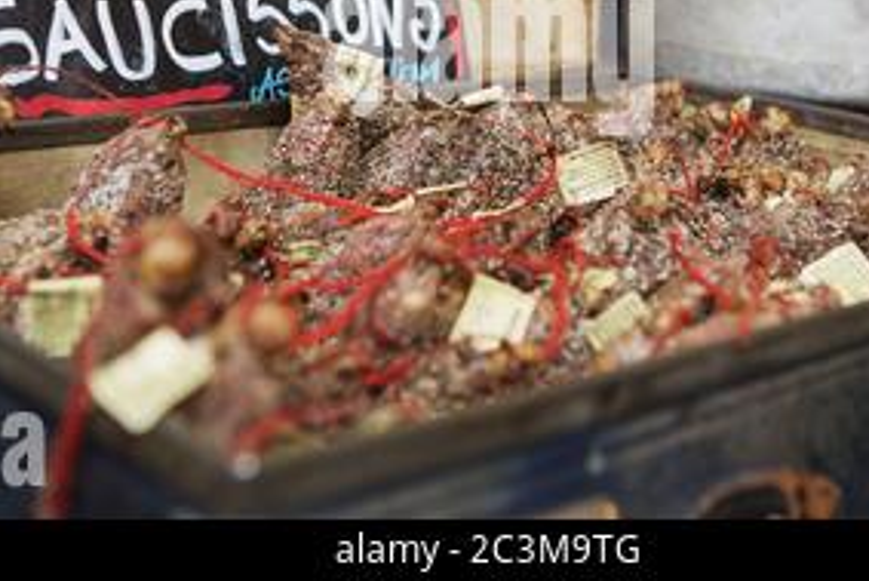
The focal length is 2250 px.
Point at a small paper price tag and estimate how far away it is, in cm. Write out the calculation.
Location: (151, 379)
Edges: (102, 407), (210, 348)
Span in the image = √((210 − 102)² + (407 − 348)²) = 123 px
Physical span ≈ 4.7 cm
Distance = focal length × physical span / span in the image = 2250 × 4.7 / 123 = 86.0 cm
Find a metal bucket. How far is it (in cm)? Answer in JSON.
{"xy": [833, 7], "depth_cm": 152.0}
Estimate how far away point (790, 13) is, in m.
1.527
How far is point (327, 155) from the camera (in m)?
1.246
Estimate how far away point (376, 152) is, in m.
1.285
